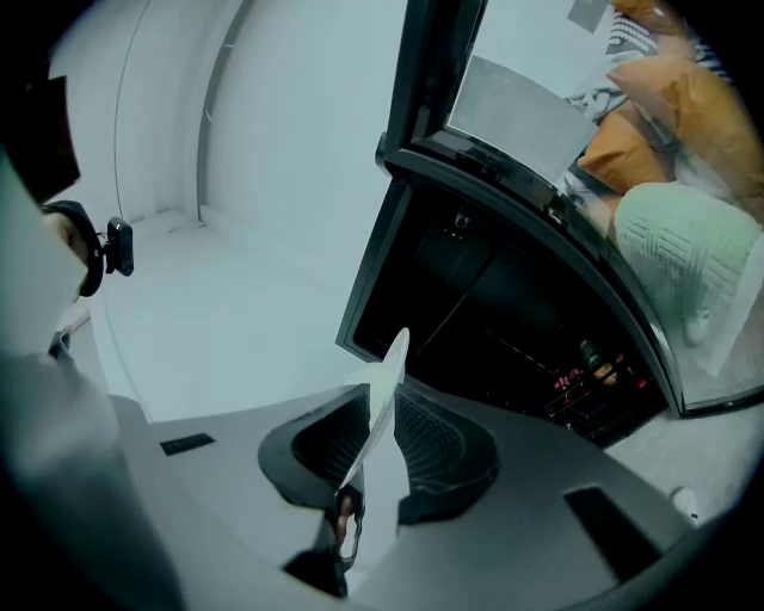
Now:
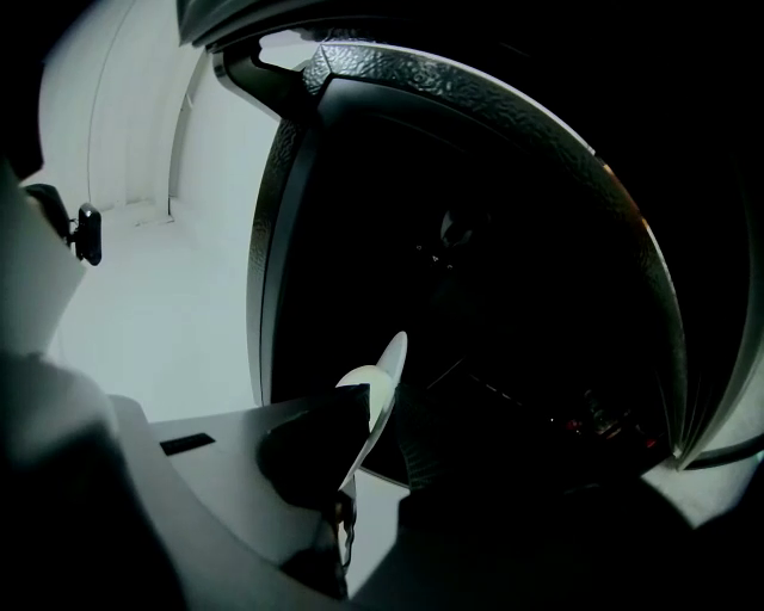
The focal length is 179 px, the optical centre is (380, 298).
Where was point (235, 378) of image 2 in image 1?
[291, 349]
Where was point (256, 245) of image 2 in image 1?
[377, 229]
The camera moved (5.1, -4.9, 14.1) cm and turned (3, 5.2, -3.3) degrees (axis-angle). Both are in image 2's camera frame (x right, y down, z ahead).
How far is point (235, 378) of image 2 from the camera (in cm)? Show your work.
Same point in image 1: (291, 349)
Lens distortion: too large to triangulate
Depth by eye ≈ 46.1 cm
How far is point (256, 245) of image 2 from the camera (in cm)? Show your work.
Same point in image 1: (377, 229)
Lens distortion: too large to triangulate
Depth by eye ≈ 8.9 cm
